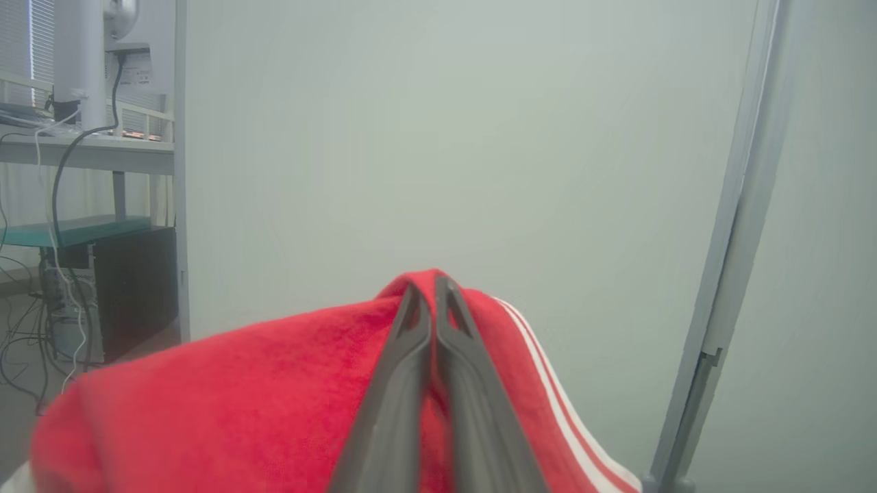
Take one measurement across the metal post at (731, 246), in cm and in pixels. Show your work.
Real span ≈ 7.5 cm
Endpoints: (710, 241), (755, 252)
Span in pixels = √((755 − 710)² + (252 − 241)²) = 46 px
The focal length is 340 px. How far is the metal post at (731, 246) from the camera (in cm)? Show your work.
Distance = focal length × real span / span in pixels = 340 × 7.5 / 46 = 55.4 cm
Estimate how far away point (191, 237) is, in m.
0.649
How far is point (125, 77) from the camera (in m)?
0.808
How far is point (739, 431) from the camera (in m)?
0.558
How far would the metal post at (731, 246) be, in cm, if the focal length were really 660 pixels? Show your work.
Distance = focal length × real span / span in pixels = 660 × 7.5 / 46 = 107.6 cm
